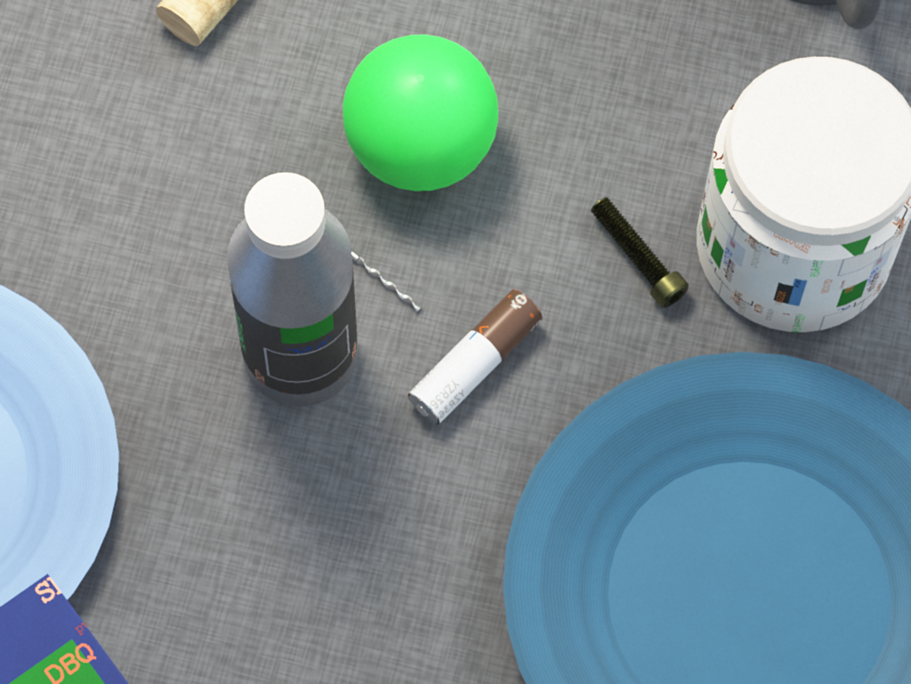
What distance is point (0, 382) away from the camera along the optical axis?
1232mm

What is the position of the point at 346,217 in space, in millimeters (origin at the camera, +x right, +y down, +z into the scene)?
(-47, -54, 1268)

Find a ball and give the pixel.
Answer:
(420, 112)

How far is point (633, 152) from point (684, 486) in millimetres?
157

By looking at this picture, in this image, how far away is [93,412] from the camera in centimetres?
121.8

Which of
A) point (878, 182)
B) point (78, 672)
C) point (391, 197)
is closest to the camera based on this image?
point (78, 672)

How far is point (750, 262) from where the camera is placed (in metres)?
1.20

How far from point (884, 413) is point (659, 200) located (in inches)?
5.48

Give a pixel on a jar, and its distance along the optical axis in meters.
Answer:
(807, 194), 1.160 meters

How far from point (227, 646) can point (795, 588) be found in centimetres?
23.5

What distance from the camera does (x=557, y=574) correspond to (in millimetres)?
1198

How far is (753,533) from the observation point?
47.78 inches

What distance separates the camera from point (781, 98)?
1175 mm

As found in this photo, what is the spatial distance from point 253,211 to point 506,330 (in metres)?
0.17

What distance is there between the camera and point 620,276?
4.132 ft

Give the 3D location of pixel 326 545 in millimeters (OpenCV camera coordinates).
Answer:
(-54, 85, 1214)

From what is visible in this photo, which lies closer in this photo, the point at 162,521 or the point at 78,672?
the point at 78,672

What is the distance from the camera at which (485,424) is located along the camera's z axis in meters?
1.23
